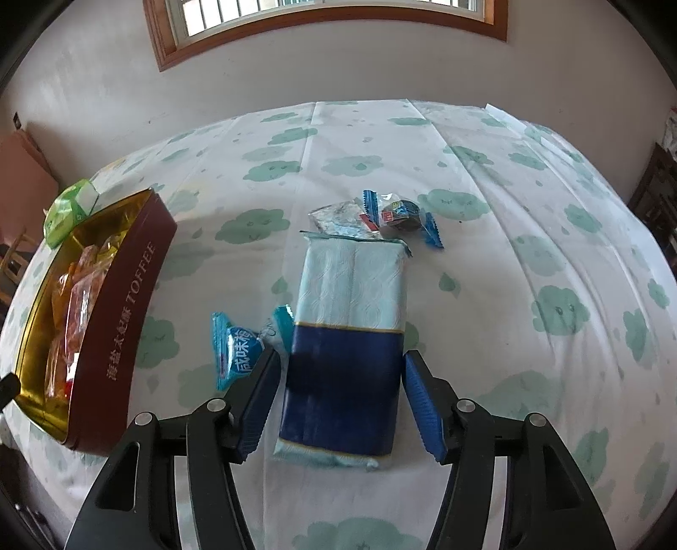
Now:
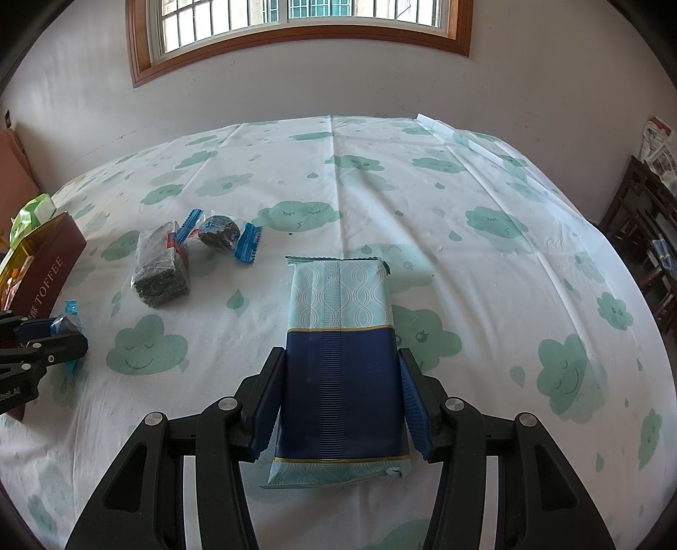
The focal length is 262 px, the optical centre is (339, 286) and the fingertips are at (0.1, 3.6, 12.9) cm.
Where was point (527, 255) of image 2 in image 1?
[606, 247]
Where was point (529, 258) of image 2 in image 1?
[608, 250]
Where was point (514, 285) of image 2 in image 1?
[604, 270]
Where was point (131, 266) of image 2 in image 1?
[284, 248]
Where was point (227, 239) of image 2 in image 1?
[420, 224]
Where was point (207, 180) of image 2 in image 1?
[330, 159]
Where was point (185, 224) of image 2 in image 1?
[369, 206]
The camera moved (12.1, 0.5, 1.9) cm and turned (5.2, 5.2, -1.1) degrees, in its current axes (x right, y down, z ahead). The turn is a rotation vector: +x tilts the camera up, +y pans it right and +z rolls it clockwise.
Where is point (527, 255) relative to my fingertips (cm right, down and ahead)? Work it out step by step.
Match in image 1: (606, 247)
Lens distortion: too large to triangulate
Depth: about 18.2 cm
Right of the camera: about 16.2 cm
Down from the camera: about -2.7 cm
From the fingertips = (right, down, depth) - fingertips = (16.2, -2.7, 18.2) - (0.1, 3.6, 12.9) = (16.1, -6.3, 5.3) cm
Between the fingers? no
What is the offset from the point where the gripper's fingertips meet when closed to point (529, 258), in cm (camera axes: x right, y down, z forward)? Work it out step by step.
Match in image 1: (608, 250)
Lens distortion: too large to triangulate
Depth: about 18.0 cm
Right of the camera: about 16.4 cm
Down from the camera: about -2.5 cm
From the fingertips = (right, down, depth) - fingertips = (16.4, -2.5, 18.0) - (0.1, 3.6, 12.9) = (16.3, -6.1, 5.1) cm
Between the fingers? no
